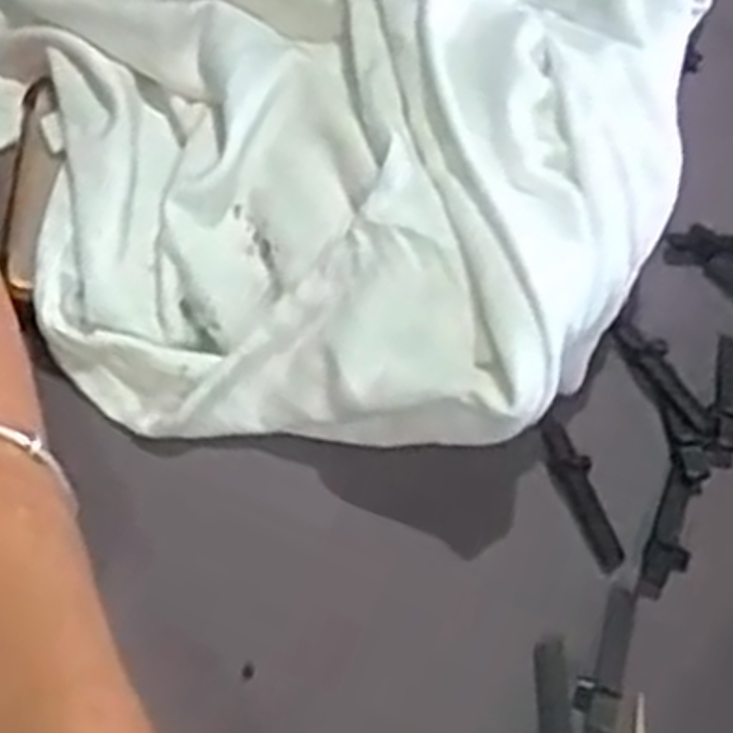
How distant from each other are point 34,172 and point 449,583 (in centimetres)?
15.8

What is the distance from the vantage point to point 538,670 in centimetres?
31.2

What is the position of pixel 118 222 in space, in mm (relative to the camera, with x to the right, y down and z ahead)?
(-64, -37, 346)

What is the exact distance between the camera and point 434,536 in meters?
0.33

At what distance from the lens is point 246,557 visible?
0.32 meters

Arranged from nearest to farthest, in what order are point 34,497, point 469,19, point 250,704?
point 34,497 → point 250,704 → point 469,19

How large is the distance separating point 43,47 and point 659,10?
17.2cm

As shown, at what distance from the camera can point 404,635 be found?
316mm

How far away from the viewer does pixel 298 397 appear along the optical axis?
0.33m

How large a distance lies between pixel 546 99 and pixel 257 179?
75 mm

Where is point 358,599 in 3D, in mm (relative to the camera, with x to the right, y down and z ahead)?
(-2, 54, 320)

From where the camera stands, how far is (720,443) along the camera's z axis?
13.27 inches

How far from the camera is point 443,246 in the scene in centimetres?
31.4

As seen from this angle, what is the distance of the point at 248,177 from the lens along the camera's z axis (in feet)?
1.12

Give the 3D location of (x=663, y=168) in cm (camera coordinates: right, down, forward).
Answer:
(7.4, -5.0, 33.7)

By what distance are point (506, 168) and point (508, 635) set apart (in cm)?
10.8

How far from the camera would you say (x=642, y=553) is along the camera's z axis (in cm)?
32.5

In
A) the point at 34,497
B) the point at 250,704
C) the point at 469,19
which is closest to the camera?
the point at 34,497

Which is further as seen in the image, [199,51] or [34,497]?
[199,51]

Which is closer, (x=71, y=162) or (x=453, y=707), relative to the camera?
(x=453, y=707)

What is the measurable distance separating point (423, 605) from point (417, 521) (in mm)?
20

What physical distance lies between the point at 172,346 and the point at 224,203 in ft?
0.13
